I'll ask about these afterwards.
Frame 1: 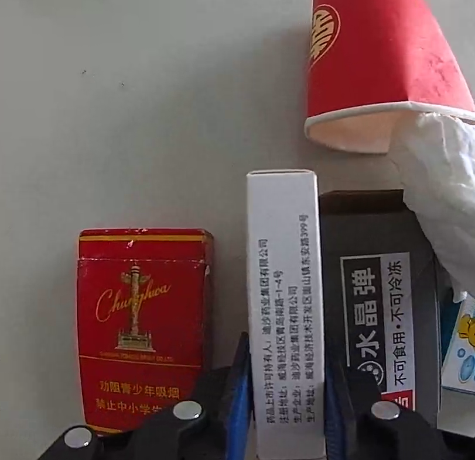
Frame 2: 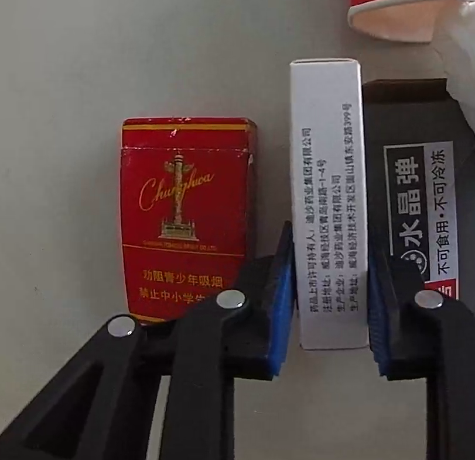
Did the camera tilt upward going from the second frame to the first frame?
Yes
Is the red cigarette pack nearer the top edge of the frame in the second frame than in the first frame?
Yes
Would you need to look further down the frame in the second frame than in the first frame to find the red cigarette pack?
No
